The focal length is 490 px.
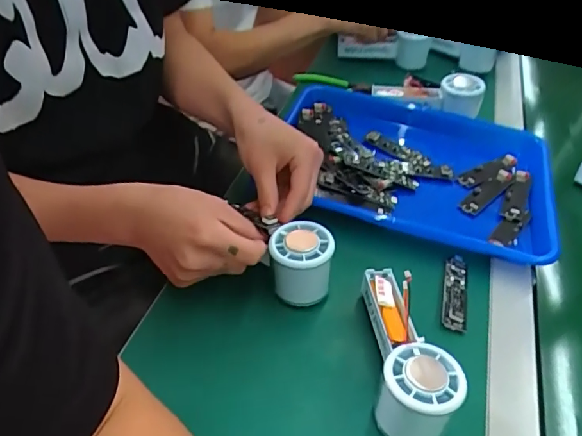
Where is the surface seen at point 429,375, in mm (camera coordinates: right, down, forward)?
(99, 112, 353)

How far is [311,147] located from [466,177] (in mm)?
248

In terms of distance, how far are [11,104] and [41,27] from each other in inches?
3.35

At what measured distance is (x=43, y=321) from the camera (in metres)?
0.254

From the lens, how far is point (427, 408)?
335 mm

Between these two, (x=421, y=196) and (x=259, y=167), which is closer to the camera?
(x=259, y=167)

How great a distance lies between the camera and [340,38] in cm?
84.5

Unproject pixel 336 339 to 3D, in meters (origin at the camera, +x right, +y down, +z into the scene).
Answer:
(0.040, 0.108, 0.439)

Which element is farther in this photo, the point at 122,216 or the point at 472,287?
the point at 472,287

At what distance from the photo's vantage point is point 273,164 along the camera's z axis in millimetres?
480

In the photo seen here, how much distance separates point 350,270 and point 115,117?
30.7cm

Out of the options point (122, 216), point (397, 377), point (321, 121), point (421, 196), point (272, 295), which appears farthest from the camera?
point (321, 121)

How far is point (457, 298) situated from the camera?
47.5 centimetres

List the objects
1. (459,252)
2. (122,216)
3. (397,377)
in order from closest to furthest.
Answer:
(397,377)
(122,216)
(459,252)

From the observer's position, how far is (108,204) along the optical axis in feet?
1.402

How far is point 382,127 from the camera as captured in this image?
665 mm

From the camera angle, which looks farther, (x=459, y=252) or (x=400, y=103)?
(x=400, y=103)

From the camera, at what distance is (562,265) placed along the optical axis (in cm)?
67.5

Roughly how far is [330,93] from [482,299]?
0.373 metres

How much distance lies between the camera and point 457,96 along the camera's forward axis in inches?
26.90

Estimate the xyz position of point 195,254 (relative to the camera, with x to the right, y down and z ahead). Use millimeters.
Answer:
(-78, 29, 401)

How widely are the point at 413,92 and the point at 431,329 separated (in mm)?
392

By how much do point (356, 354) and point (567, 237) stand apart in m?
0.412
